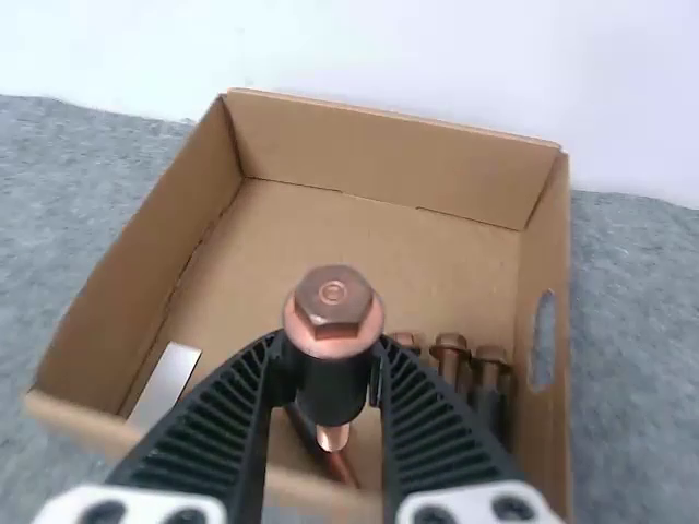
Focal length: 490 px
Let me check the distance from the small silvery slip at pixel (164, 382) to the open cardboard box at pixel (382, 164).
I'd say 16.6 cm.
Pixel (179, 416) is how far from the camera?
9.2 cm or so.
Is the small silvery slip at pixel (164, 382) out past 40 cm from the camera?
no
